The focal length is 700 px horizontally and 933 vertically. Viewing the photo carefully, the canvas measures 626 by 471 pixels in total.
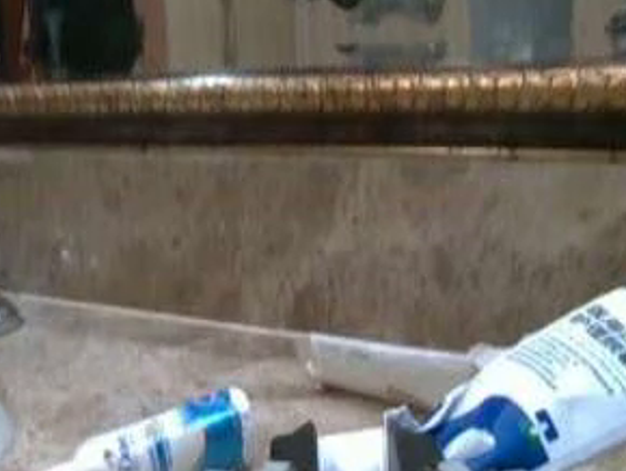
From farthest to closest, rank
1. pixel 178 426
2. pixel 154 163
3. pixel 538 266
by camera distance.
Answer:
pixel 154 163 > pixel 538 266 > pixel 178 426

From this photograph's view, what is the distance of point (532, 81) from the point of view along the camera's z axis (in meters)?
0.510

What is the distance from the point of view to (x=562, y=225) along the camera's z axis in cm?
53.2

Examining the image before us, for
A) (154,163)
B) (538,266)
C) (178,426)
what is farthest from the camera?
(154,163)

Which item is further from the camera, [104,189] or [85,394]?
[104,189]

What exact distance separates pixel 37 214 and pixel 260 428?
36.1cm

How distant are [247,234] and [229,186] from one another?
0.118 ft

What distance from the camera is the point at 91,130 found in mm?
688

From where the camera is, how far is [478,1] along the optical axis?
1279mm

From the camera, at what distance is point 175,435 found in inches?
17.41

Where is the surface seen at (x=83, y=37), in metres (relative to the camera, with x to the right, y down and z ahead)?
(-0.510, -0.328, 1.551)

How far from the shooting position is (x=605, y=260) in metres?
0.524

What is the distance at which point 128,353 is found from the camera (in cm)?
63.5

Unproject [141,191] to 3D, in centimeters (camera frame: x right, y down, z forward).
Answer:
(-16.7, -3.2, 68.1)

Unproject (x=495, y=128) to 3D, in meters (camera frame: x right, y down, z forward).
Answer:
(0.138, -0.061, 0.536)

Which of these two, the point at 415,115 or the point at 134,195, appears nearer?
the point at 415,115

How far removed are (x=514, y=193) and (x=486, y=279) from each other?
0.058 meters

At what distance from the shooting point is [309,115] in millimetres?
590

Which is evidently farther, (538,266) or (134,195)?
(134,195)

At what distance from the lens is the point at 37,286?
76.3cm

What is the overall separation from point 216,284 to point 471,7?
0.825 m

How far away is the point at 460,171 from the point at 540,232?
7.0cm

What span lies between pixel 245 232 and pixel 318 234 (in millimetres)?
73
